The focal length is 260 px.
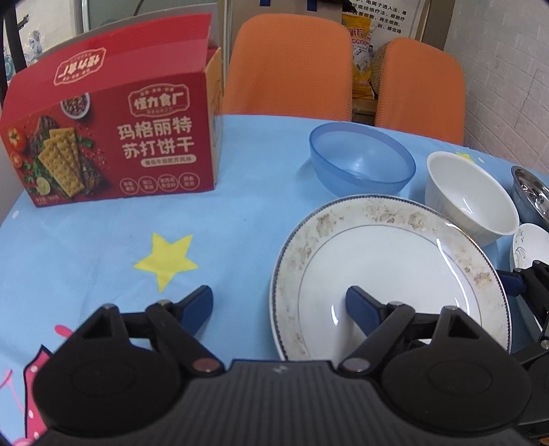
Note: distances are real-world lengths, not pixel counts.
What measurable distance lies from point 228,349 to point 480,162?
44.4 centimetres

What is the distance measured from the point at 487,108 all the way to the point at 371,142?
0.915 m

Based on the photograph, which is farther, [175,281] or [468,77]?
[468,77]

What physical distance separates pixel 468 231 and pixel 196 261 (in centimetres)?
21.4

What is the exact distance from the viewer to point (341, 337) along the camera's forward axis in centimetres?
14.1

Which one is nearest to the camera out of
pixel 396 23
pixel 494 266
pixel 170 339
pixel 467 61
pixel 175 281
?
pixel 170 339

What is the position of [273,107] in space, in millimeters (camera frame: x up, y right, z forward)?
(349, -29, 679)

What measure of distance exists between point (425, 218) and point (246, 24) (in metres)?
0.717

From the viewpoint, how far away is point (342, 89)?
622 mm

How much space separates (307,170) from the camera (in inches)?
9.78

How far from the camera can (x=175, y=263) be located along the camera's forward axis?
16.7 cm

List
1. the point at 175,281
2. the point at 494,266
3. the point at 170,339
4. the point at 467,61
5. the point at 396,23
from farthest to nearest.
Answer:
the point at 396,23
the point at 467,61
the point at 494,266
the point at 175,281
the point at 170,339

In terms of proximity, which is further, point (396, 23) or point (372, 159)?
point (396, 23)

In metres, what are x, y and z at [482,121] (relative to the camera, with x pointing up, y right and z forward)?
(0.426, 0.793, 0.719)

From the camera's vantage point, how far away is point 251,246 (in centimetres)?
18.3

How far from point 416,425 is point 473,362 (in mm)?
30

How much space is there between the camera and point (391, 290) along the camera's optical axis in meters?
0.164

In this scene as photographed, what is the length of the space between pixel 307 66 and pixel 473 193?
576 millimetres

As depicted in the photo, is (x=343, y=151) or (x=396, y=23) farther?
(x=396, y=23)

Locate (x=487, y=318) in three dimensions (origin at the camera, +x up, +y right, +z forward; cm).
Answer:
(-6.7, 15.0, 13.4)

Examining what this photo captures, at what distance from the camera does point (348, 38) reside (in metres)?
0.552

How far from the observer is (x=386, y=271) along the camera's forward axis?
0.172 m

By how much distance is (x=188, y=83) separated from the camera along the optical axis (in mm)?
144
